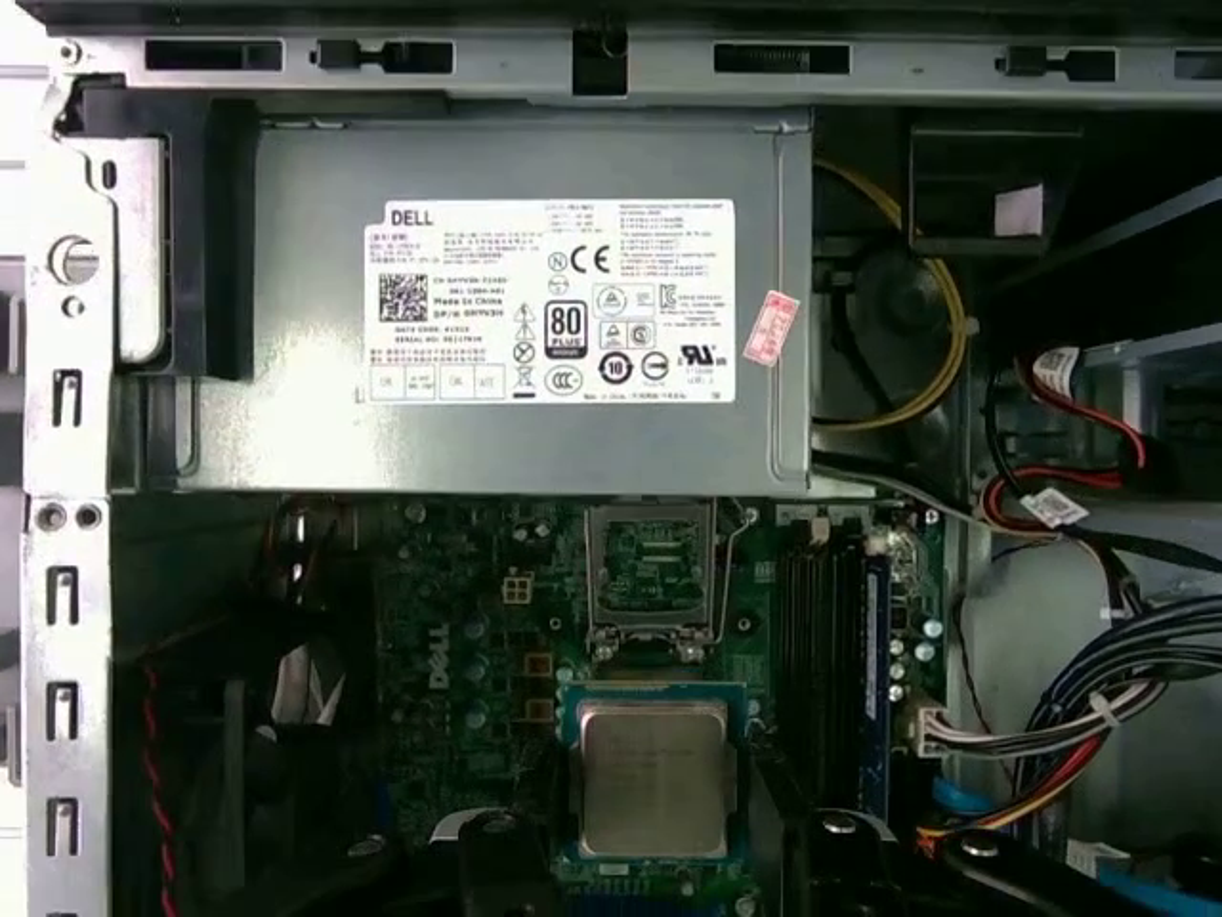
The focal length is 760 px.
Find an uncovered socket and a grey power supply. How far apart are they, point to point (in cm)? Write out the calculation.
Uncovered socket: at (650, 566), depth ≈ 30.1 cm
Grey power supply: at (518, 308), depth ≈ 15.8 cm
Gap in the image plane ≈ 8.0 cm
Depth gap = 30.1 - 15.8 = 14.3 cm
Straight-line distance = sqrt(gap in the image plane^2 + depth gap^2) = sqrt(8.0^2 + 14.3^2) = 16.4 cm
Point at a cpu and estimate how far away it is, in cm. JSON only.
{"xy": [653, 776], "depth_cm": 15.3}
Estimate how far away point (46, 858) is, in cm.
14.3
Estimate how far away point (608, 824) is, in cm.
15.2
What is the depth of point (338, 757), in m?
0.219
